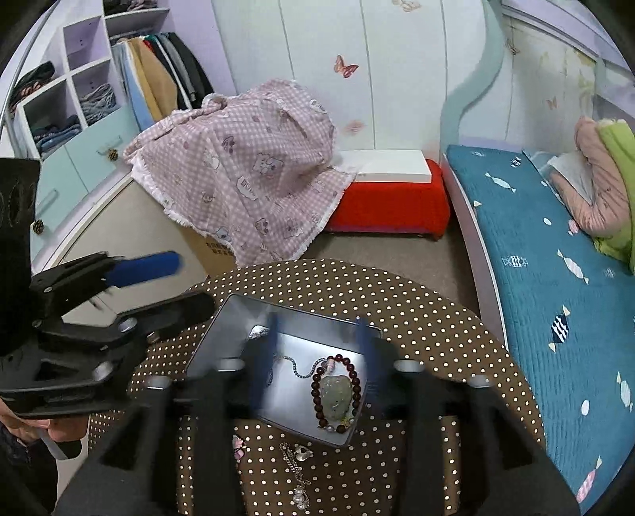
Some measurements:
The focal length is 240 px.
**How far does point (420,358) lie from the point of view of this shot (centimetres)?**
Approx. 20.9 cm.

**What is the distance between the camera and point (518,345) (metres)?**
Approx. 0.414 m.

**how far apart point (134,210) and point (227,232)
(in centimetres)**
Approx. 41.1 cm.

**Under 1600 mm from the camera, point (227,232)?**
Yes.

